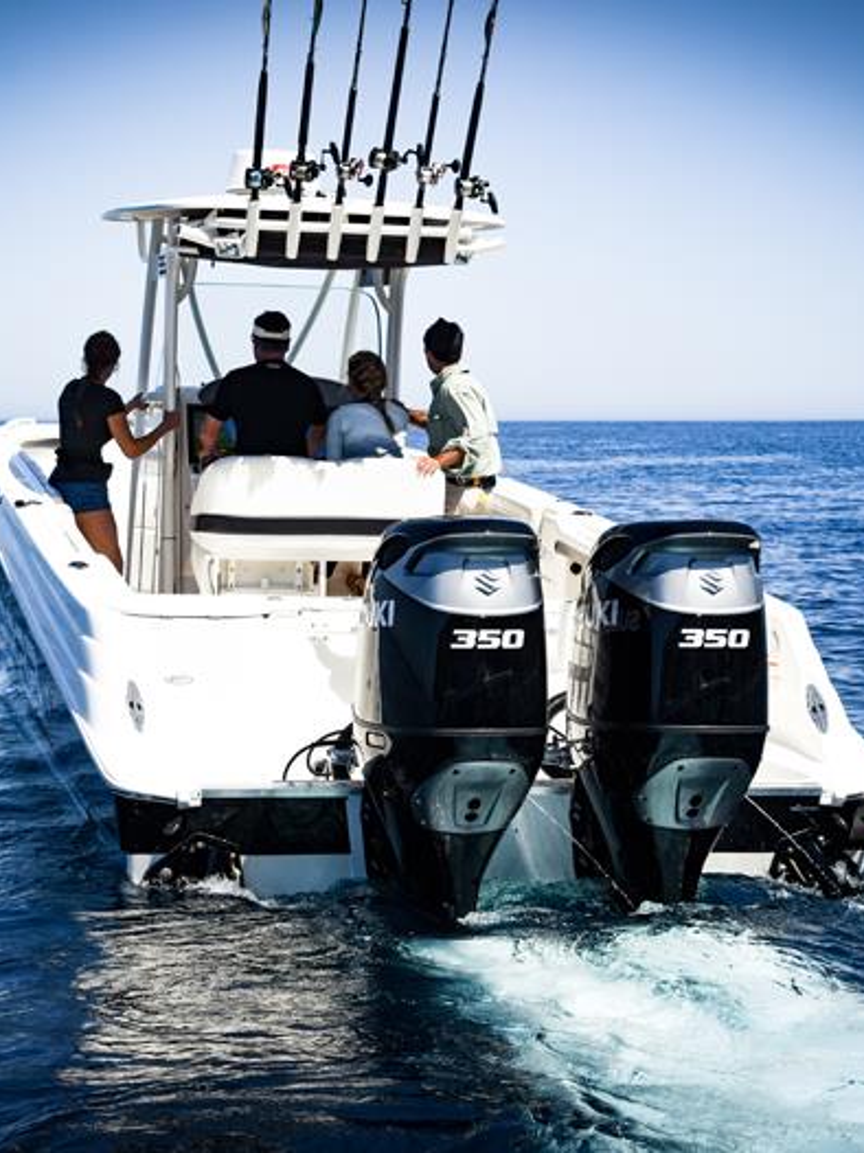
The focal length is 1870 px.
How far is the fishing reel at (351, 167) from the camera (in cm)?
767.2
